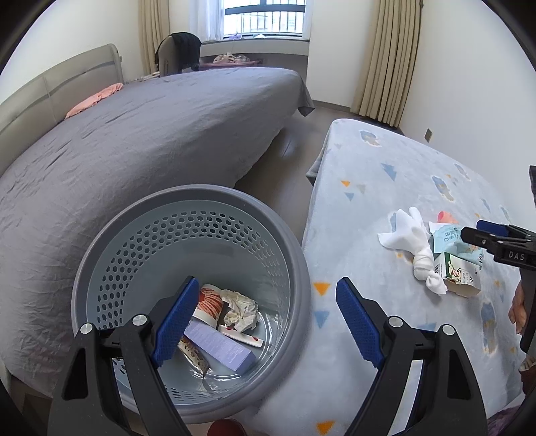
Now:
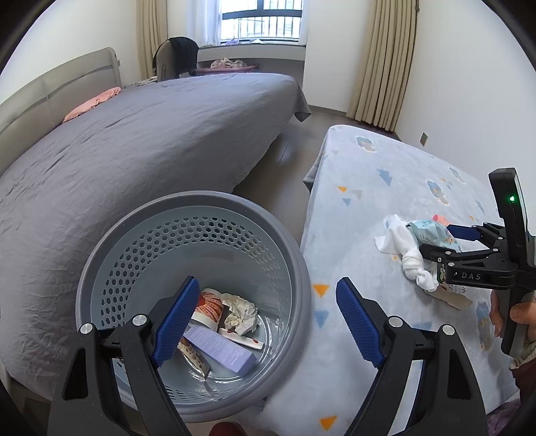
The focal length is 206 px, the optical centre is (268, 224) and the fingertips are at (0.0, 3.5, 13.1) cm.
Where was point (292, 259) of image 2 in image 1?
[291, 256]
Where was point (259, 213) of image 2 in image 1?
[259, 208]
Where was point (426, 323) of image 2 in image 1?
[431, 323]
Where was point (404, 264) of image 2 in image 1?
[415, 262]
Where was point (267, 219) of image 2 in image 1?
[266, 214]
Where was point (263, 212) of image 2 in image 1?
[262, 207]
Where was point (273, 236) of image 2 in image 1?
[273, 232]
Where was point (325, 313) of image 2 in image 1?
[325, 313]
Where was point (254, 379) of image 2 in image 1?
[253, 378]
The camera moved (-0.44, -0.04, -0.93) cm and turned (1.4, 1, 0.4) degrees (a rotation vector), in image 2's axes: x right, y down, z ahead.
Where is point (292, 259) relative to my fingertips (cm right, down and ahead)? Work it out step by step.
In image 1: (291, 256)
Lens distortion: small
Corrected for the turn = (291, 256) rotated by (-1.4, -1, -0.4) degrees = (288, 261)
Disparity in x = 288 - 292 = -4 px, too small to triangulate
Depth: about 19.2 cm
Right of the camera = (x - centre x) * depth / focal length = (292 - 268) * 19.2 / 206 = 2.2 cm
Down from the camera = (y - centre y) * depth / focal length = (259 - 224) * 19.2 / 206 = 3.3 cm
From the fingertips = (right, down, depth) - fingertips = (2.2, 3.3, 19.2) - (0.0, 3.5, 13.1) = (2.2, -0.2, 6.1) cm
Is that point where the fingertips would close? no
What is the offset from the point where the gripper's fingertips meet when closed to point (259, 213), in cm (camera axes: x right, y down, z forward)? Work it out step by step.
In image 1: (259, 208)
Lens distortion: small
Corrected for the turn = (259, 208) rotated by (-1.4, -1, -0.4) degrees = (255, 213)
Disparity in x = 255 - 259 = -4 px, too small to triangulate
Depth: about 23.3 cm
Right of the camera = (x - centre x) * depth / focal length = (259 - 268) * 23.3 / 206 = -1.0 cm
Down from the camera = (y - centre y) * depth / focal length = (213 - 224) * 23.3 / 206 = -1.2 cm
From the fingertips = (right, down, depth) - fingertips = (-1.0, -1.2, 23.3) - (0.0, 3.5, 13.1) = (-1.0, -4.7, 10.2) cm
Is that point where the fingertips would close? no
